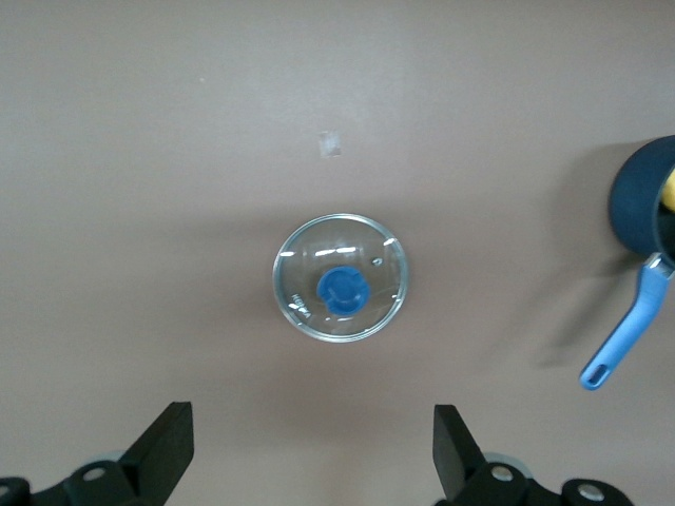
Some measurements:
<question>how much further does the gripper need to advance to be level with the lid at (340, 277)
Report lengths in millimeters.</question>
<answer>317</answer>
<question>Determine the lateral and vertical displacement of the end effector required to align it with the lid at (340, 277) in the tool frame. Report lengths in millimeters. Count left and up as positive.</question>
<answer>(-9, 11)</answer>
